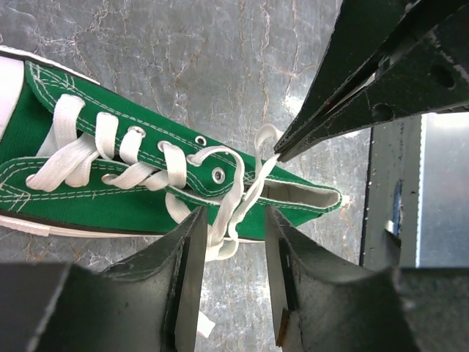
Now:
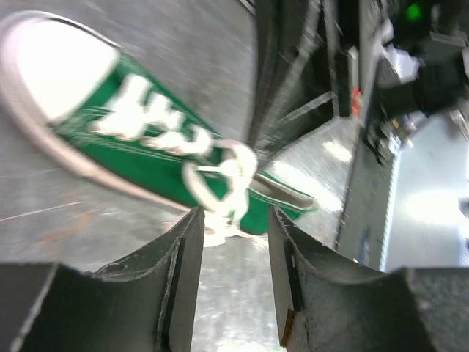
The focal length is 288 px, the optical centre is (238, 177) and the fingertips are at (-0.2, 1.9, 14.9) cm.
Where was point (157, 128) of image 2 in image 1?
[112, 163]
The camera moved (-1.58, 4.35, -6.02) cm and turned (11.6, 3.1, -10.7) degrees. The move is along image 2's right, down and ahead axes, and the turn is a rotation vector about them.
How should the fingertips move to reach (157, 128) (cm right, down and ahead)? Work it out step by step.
In image 1: (112, 163)
Lens distortion: small
Without the rotation = (112, 163) rotated by (-11.6, -3.1, 10.7) degrees = (92, 196)
Disparity in y = 196 - 128 = 68 px
Pixels from centre = 196 - 177 = 19 px
Depth = (focal length * move down - pixels from centre * move ahead) / disparity = (288 * 4.35 - 19 * (-6.02)) / 68 = (1252.8 - (-114.38)) / 68 = 1367.18 / 68 = 20.1 cm
Right of the camera = (x - centre x) * depth / focal length = (157 - 238) * 20.1 / 288 = -5.7 cm
Down from the camera = (y - centre y) * depth / focal length = (128 - 177) * 20.1 / 288 = -3.4 cm
Offset = (right, down, depth) - fingertips = (-5.7, -3.4, 20.1) - (-0.2, 1.9, 14.9) = (-5.5, -5.3, 5.2) cm
Would closing now pinch that exact spot? no
